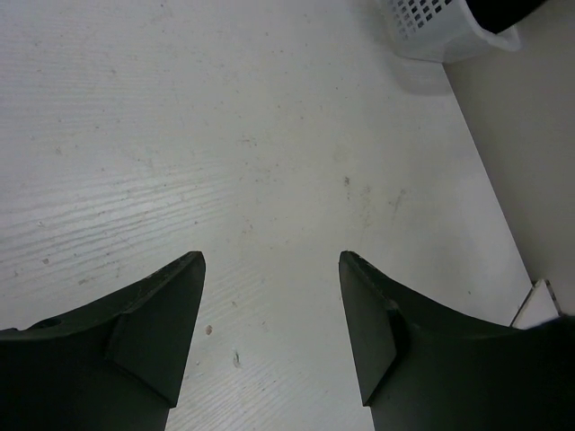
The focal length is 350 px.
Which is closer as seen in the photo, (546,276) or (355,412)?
(355,412)

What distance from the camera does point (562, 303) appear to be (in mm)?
618

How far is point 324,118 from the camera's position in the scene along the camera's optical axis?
35.2 cm

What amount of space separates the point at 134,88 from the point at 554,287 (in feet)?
2.41

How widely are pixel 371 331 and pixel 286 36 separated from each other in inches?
13.09

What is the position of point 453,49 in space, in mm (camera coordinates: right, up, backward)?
(251, 248, -504)

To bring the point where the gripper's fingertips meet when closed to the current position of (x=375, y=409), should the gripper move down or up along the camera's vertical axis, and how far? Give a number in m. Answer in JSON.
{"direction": "down", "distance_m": 0.035}

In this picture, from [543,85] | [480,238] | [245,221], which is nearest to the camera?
[245,221]

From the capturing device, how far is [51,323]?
0.246ft

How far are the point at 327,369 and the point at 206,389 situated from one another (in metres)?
0.10

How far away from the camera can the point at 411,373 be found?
6.7cm

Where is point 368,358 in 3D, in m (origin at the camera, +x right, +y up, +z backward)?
(0.025, -0.039, -0.099)

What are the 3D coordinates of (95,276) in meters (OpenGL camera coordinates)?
(-0.101, -0.030, -0.189)

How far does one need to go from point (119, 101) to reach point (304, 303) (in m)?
0.19

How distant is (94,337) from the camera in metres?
0.07

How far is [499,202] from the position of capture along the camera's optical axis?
64.0cm

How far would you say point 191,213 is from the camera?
0.23 metres

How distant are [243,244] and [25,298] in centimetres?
13.1

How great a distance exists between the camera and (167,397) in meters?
0.10

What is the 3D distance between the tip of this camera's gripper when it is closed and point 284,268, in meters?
0.12

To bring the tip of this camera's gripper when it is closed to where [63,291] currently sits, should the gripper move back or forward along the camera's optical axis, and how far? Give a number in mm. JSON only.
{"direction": "forward", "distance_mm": 29}

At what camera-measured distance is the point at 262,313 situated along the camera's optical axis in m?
0.25

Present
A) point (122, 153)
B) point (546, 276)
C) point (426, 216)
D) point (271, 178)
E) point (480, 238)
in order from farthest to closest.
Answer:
point (546, 276), point (480, 238), point (426, 216), point (271, 178), point (122, 153)

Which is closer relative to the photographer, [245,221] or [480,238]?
[245,221]

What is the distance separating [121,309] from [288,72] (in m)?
0.30

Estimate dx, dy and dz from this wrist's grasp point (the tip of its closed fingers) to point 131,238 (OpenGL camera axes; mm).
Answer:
(-83, 6, -57)

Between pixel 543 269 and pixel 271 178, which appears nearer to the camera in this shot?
pixel 271 178
